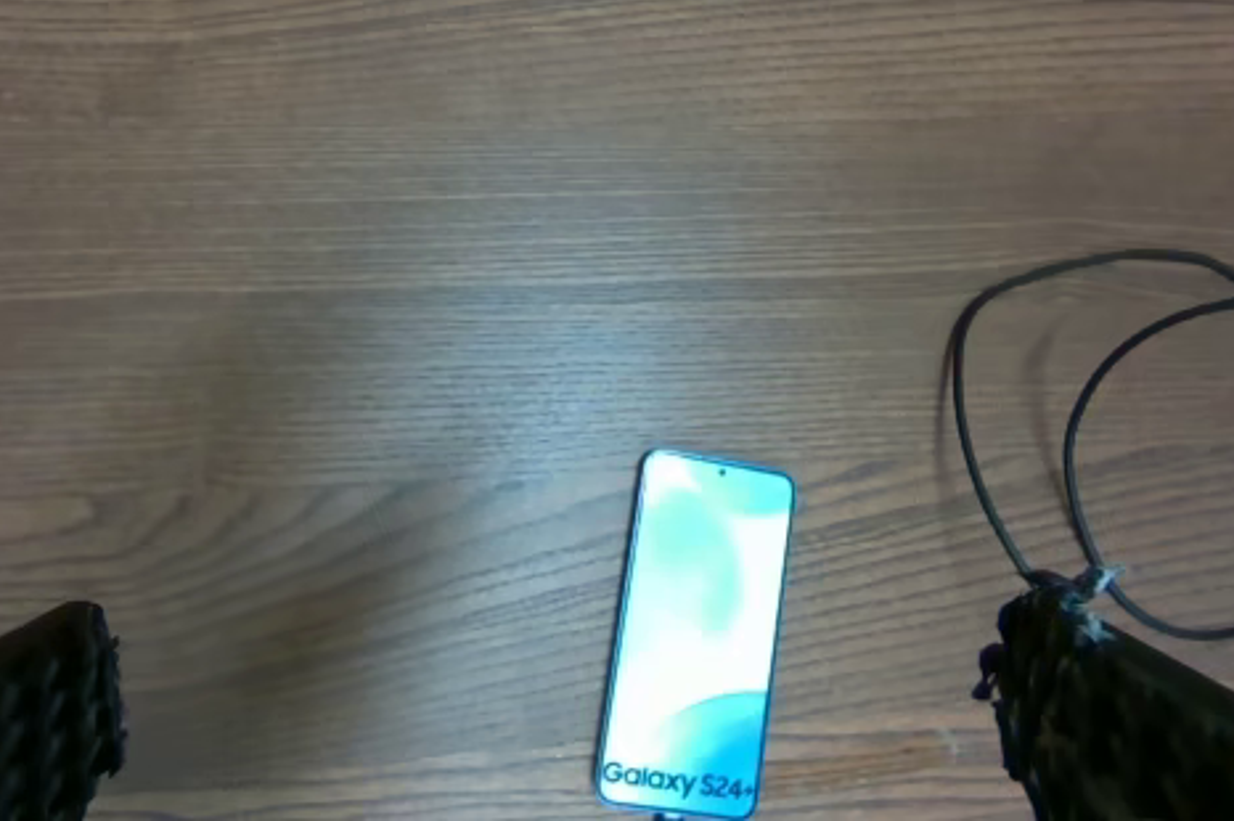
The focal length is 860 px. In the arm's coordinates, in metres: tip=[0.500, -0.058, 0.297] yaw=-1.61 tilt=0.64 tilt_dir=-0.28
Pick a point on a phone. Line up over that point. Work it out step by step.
Phone: at (681, 745)
Going straight down, the gripper lands at: (410, 528)
Offset right in the image ~ 0.124 m
Offset up in the image ~ -0.094 m
Image right, in the arm's axes = (cos(yaw), sin(yaw)) = (cos(-1.61), sin(-1.61)) = (-0.039, -0.999)
Image up, in the arm's axes = (-sin(yaw), cos(yaw)) = (0.999, -0.039)
Move = offset right * image right + offset up * image up = 0.124 * (-0.039, -0.999) + (-0.094) * (0.999, -0.039) = (-0.099, -0.120) m
Goal = tip + move = (0.500, -0.058) + (-0.099, -0.120) = (0.401, -0.178) m
Distance to move = sqrt((-0.099)**2 + (-0.120)**2) = 0.156 m
Lined up already (within 0.02 m)? 0.156 >= 0.02, so no
